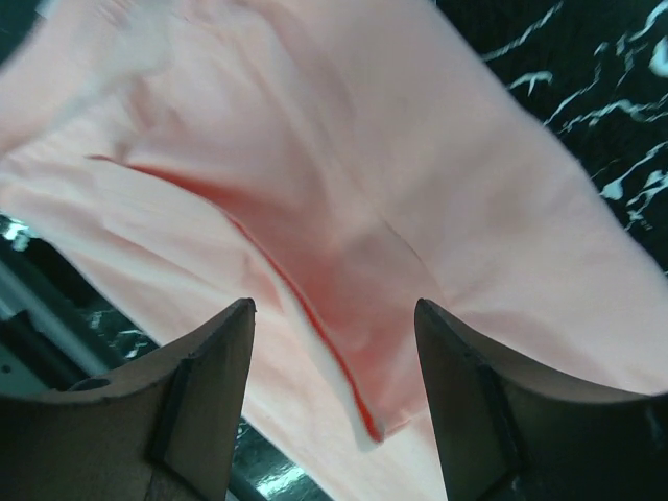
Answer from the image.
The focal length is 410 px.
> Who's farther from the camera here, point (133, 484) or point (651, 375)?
point (651, 375)
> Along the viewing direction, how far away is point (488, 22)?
161 millimeters
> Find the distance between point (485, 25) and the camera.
162 millimeters
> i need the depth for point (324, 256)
190 millimeters
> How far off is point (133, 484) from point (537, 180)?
167 millimeters
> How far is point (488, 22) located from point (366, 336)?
142 millimeters
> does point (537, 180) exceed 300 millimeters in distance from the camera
nope
